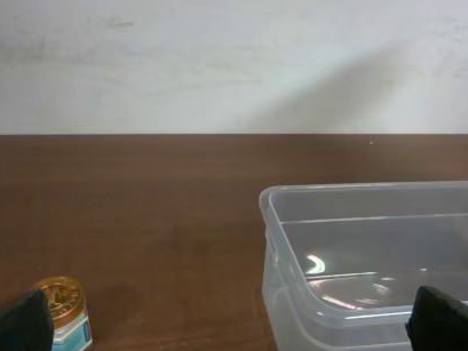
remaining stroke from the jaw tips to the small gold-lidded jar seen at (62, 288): 119 millimetres
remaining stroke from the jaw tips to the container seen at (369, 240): 203 millimetres
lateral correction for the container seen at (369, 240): 121 millimetres right
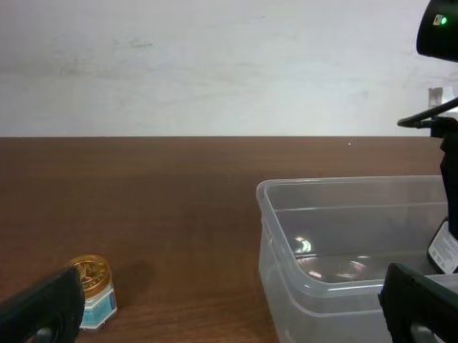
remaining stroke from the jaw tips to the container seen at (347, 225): 203 millimetres
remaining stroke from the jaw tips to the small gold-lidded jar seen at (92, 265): 119 millimetres
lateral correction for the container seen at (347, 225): 121 millimetres right
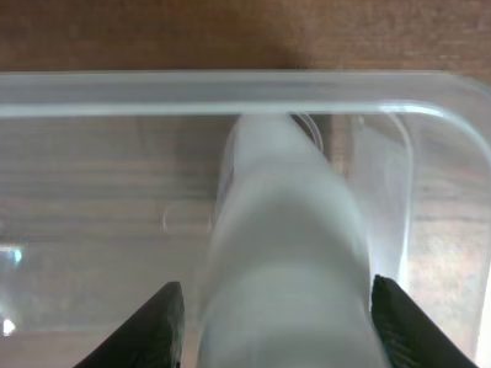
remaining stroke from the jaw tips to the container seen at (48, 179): 75 millimetres
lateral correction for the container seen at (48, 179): 90 millimetres left
